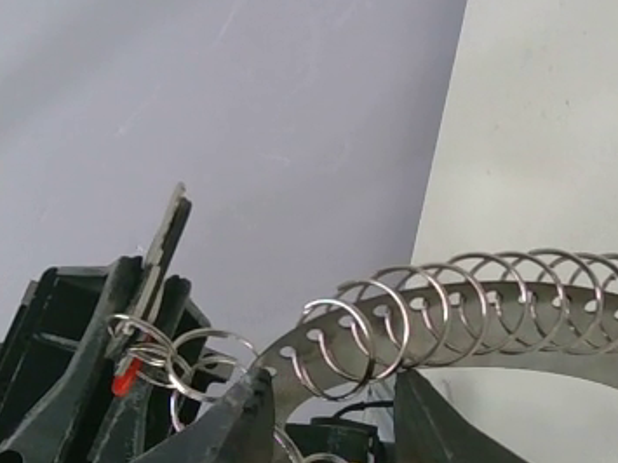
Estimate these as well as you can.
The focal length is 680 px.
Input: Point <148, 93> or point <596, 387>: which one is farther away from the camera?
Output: Point <148, 93>
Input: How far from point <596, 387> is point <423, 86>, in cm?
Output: 51.3 centimeters
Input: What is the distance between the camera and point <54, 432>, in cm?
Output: 19.1 centimeters
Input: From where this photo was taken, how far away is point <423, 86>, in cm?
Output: 81.4 centimeters
